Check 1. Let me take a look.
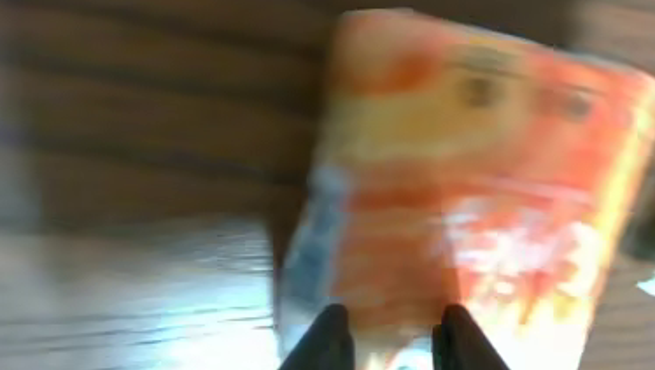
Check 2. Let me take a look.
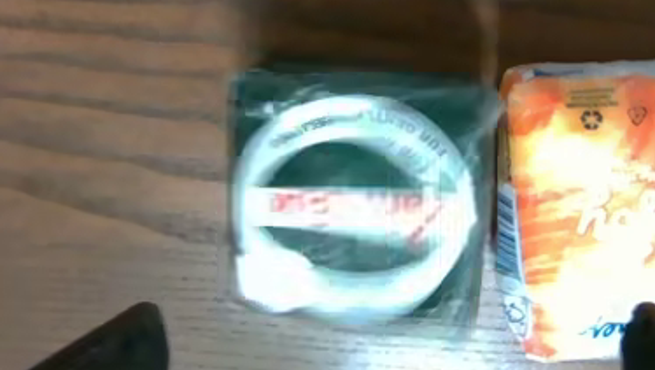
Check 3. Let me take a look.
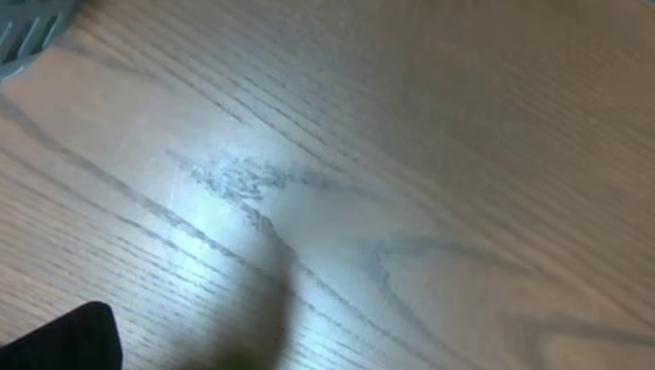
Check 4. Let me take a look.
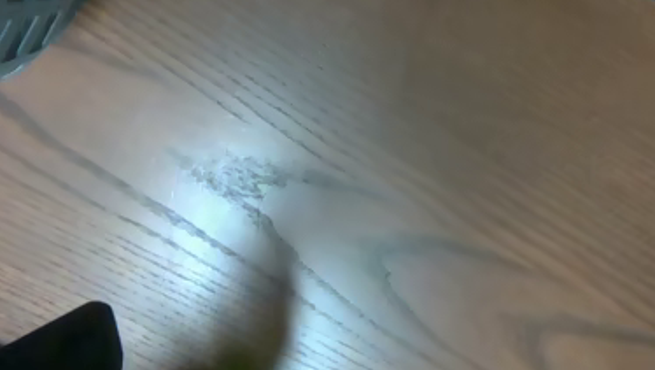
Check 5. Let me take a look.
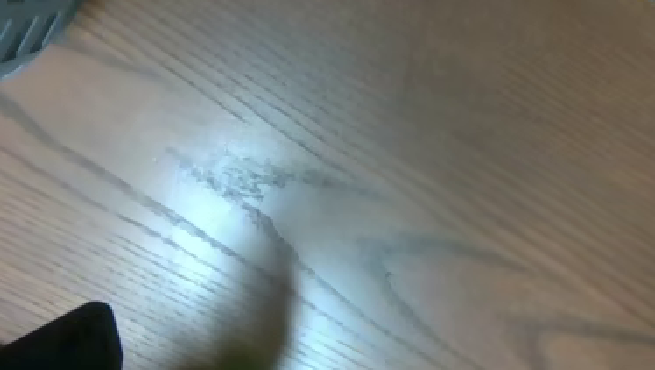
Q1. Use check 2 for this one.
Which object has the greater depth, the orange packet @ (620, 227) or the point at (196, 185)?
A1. The point at (196, 185).

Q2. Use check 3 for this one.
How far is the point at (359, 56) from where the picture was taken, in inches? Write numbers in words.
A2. Twelve inches.

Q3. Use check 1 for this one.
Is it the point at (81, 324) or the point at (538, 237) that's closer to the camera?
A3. The point at (538, 237).

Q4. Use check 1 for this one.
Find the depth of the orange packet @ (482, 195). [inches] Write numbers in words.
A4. Three inches.

